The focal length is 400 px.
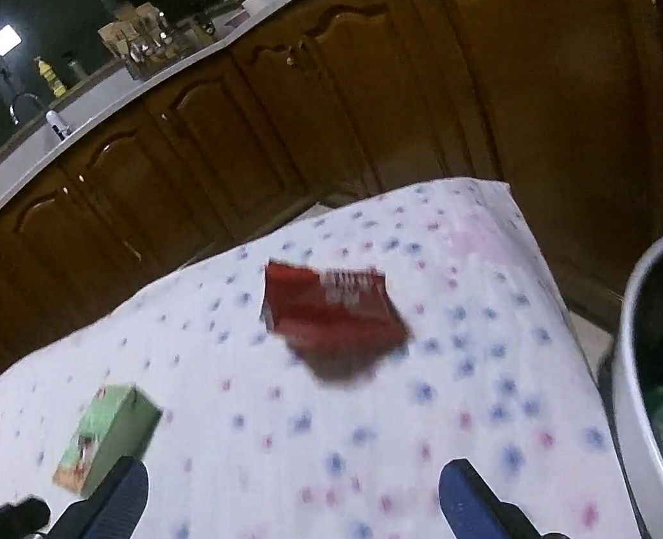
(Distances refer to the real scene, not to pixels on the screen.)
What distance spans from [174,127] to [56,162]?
17.06 inches

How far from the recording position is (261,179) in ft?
4.859

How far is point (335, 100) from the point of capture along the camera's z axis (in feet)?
3.285

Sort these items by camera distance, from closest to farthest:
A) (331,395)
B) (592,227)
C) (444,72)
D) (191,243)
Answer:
(331,395) → (592,227) → (444,72) → (191,243)

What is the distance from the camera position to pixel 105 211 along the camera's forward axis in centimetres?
122.5

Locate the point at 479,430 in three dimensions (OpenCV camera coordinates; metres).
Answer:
(0.066, 0.066, 0.153)

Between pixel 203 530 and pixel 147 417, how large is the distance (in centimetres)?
10.7

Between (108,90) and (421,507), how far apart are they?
1936mm

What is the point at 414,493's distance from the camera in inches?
5.64

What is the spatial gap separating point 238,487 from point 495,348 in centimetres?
15.1

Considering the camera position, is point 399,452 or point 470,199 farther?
point 470,199

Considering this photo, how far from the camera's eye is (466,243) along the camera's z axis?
26.1cm

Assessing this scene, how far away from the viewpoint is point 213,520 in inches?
6.50

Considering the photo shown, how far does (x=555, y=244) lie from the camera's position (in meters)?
0.686

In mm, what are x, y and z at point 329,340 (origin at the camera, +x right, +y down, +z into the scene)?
(-1, 37, 206)

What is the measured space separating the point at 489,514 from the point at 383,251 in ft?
0.738

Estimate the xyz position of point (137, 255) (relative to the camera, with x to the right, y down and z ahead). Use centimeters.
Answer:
(-69.6, -7.6, 132.2)

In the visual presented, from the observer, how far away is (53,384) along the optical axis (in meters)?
0.363

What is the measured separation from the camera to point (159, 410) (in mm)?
250

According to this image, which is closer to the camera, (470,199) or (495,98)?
(470,199)

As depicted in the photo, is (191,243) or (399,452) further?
(191,243)

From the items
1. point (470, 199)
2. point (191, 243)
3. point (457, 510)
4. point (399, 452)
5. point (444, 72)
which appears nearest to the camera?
point (457, 510)

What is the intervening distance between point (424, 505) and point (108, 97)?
192.6 cm
